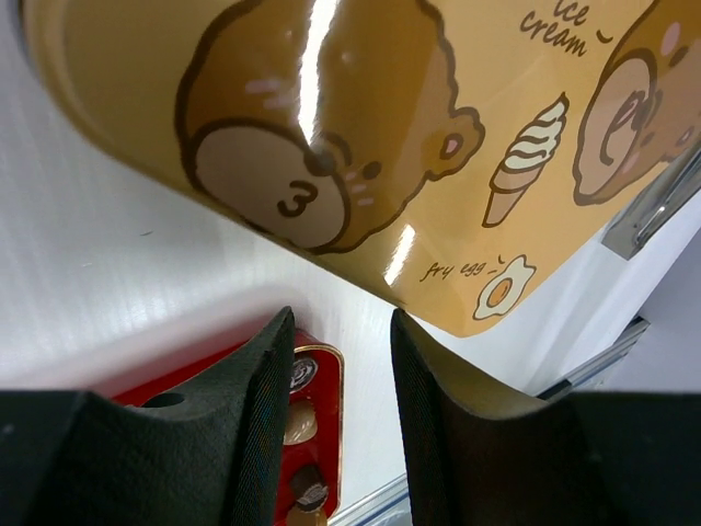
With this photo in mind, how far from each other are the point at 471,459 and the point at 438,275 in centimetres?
9.1

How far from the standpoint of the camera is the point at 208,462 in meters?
0.056

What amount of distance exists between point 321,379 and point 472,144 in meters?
0.150

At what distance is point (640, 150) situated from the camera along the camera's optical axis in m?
0.146

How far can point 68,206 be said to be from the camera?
117 mm

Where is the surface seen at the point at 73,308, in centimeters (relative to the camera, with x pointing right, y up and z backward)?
(-8.9, -1.4, -13.6)

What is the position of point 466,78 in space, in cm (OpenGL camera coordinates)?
(2.6, 4.2, -9.6)

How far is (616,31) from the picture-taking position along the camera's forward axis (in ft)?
0.345

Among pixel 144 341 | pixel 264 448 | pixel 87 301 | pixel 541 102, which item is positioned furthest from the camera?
pixel 144 341

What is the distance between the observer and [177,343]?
16.9 centimetres

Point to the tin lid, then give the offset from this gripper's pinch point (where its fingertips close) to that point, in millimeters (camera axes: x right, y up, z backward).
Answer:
(362, 110), offset (6, 51, 58)

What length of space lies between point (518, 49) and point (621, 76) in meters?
0.043

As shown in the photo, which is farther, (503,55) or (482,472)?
(503,55)

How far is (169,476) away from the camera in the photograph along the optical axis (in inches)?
1.98

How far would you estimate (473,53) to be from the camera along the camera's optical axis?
92 mm

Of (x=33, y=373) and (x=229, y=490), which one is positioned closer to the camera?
(x=229, y=490)

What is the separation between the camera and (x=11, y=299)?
12.4cm

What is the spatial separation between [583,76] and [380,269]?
0.245ft
